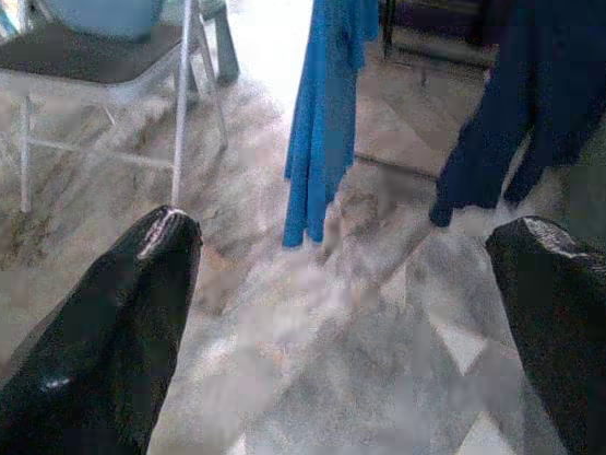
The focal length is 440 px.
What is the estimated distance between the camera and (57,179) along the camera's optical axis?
1223 mm

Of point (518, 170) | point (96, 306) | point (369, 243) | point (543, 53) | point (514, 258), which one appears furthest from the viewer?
point (369, 243)

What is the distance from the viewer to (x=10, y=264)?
3.367 feet

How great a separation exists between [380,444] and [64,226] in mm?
886

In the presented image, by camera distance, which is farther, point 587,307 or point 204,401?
point 204,401

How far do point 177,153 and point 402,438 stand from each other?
755 mm

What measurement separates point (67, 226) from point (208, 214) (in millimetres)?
347

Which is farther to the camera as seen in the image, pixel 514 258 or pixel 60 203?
pixel 60 203

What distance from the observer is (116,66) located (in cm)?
87.9

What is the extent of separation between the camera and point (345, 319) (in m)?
0.954

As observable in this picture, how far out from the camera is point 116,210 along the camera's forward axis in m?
1.150

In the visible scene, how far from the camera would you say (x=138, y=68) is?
0.875 m

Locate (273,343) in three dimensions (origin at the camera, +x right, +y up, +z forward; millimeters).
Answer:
(-60, -238, 913)

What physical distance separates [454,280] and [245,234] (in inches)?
20.28

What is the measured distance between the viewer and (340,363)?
35.03 inches

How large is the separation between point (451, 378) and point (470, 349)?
81 millimetres

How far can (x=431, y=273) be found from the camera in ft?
3.408

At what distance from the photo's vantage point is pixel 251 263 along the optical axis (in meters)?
1.049

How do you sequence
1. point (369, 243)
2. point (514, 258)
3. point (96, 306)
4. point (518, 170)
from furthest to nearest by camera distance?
point (369, 243)
point (518, 170)
point (514, 258)
point (96, 306)

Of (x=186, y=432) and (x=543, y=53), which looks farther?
(x=186, y=432)

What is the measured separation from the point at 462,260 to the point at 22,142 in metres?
1.111

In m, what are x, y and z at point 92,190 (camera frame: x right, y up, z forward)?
(-0.570, 0.099, 1.197)

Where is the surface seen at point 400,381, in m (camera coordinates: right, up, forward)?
(0.190, -0.299, 0.867)
